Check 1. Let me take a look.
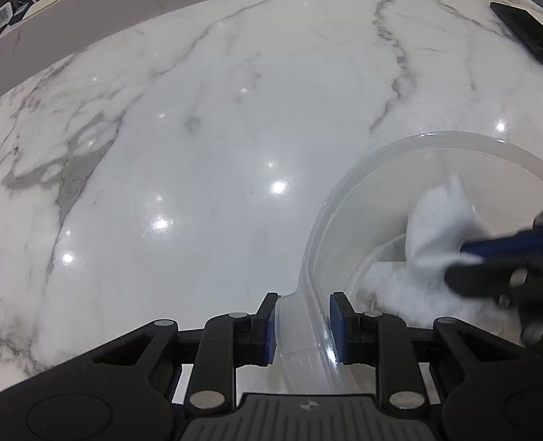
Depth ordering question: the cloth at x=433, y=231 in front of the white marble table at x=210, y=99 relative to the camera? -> yes
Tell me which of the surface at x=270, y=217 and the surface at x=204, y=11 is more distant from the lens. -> the surface at x=204, y=11
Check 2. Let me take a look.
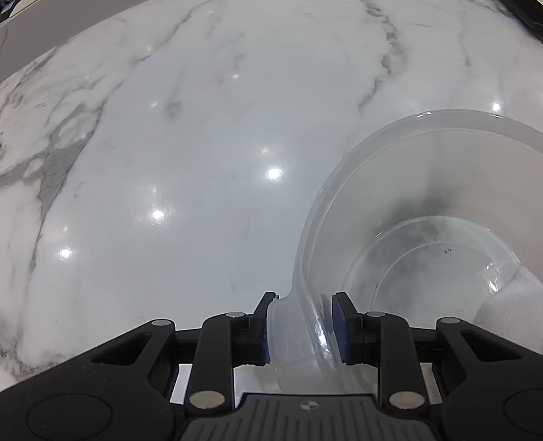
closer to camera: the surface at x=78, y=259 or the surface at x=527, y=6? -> the surface at x=78, y=259
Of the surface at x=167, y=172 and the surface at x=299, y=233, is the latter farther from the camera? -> no
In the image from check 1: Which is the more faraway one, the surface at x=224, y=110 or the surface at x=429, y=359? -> the surface at x=224, y=110
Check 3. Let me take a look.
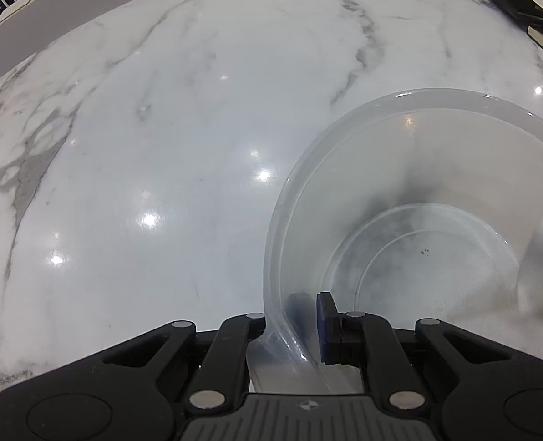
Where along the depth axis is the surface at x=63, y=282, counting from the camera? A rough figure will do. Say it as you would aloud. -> nineteen centimetres
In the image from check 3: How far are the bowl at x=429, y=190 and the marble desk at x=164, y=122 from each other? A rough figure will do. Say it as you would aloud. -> nineteen centimetres
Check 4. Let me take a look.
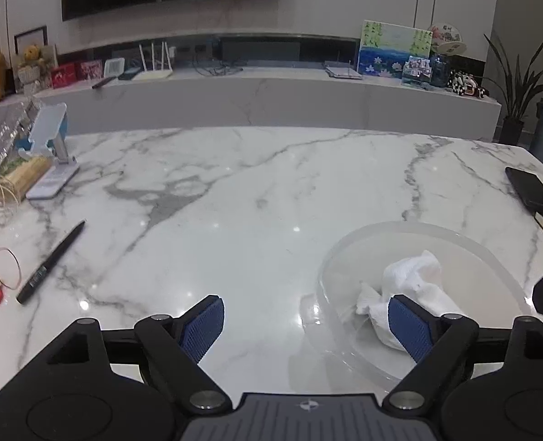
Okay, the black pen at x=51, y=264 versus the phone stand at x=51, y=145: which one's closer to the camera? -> the black pen
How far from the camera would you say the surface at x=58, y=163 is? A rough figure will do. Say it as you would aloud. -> fifty-one centimetres
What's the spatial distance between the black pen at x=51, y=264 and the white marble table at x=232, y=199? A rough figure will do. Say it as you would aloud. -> twenty-four centimetres
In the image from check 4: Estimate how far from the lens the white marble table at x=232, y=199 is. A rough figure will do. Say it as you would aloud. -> forty-three centimetres
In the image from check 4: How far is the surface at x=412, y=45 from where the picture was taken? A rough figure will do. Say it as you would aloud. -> one hundred forty-seven centimetres
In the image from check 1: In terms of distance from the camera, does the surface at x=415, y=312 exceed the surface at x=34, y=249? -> no
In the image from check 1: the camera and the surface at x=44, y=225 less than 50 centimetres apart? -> yes
